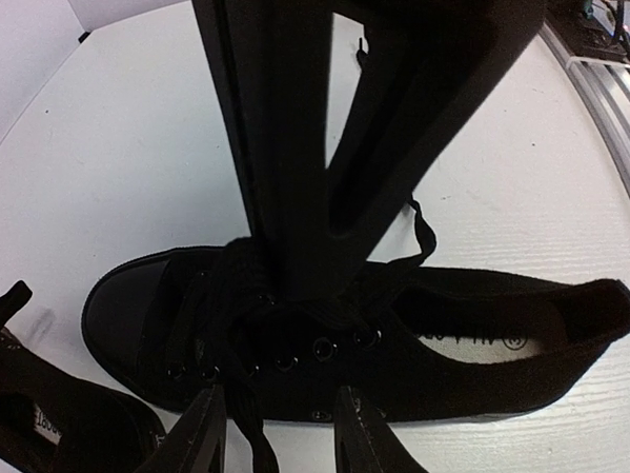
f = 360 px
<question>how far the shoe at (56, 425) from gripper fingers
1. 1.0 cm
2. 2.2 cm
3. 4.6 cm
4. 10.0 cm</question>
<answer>4</answer>
